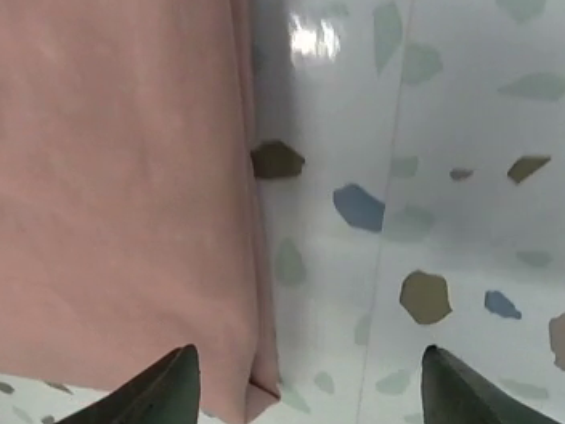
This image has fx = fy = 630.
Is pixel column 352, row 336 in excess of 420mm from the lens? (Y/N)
N
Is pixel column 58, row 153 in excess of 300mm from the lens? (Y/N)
N
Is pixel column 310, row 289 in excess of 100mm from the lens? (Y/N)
Y
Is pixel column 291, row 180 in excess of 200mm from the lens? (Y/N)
N
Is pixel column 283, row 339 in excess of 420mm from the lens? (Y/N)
N
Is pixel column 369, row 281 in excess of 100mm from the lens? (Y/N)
Y
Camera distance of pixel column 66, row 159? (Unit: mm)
~169mm
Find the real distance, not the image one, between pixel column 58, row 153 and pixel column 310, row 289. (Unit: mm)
~78mm
